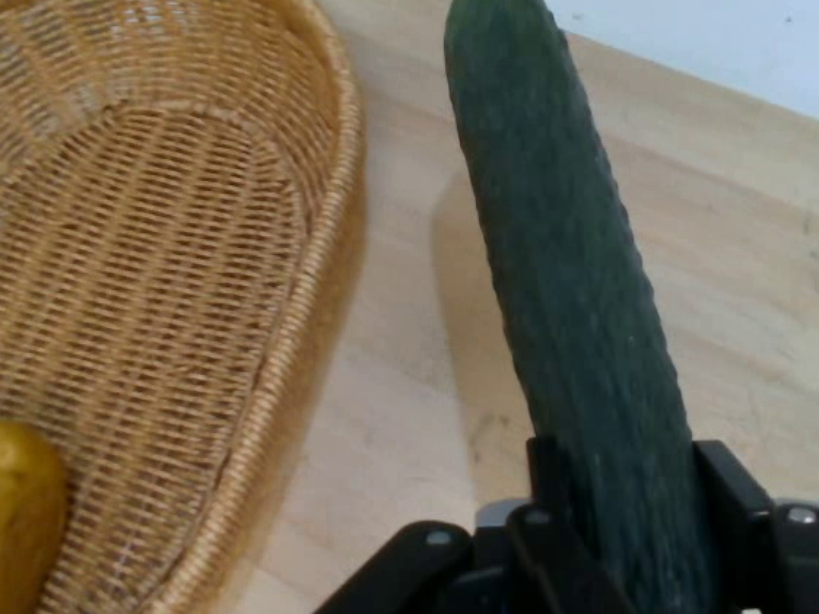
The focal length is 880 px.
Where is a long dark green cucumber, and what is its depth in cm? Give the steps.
Pixel: (568, 292)
Edges: (503, 329), (651, 288)
Span in pixels = √((651 - 503)² + (329 - 288)²) = 154 px
Physical span ≈ 3.3 cm
Depth = focal length · physical span / span in pixels = 880 · 3.3 / 154 = 18.9 cm
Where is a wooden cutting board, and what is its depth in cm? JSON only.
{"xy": [818, 277], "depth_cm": 36.3}
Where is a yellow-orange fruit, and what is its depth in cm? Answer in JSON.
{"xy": [22, 525], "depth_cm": 33.4}
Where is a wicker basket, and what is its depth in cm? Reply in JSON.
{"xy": [161, 251], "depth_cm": 41.4}
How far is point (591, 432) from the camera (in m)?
0.168
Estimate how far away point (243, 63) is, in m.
0.435
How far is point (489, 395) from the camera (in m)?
0.364
